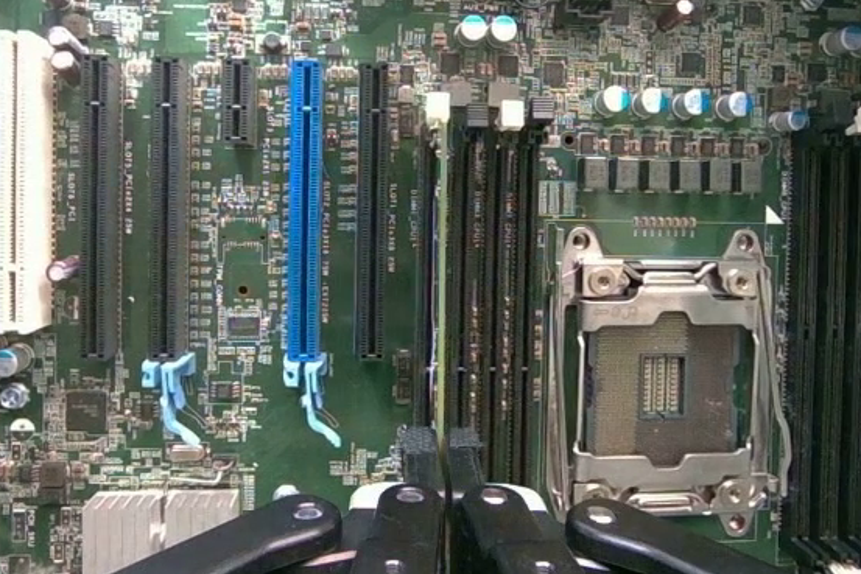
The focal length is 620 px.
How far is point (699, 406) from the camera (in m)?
0.20
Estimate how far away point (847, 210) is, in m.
0.21
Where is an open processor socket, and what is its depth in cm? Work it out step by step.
Pixel: (665, 377)
Opposite edges: (548, 379), (779, 383)
Size in pixels = sqrt((779 - 548)^2 + (383 - 379)^2) = 231 px
Actual size: about 7.9 cm
Distance = focal length * actual size / size in pixels = 620 * 7.9 / 231 = 21.2 cm
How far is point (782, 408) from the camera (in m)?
0.20
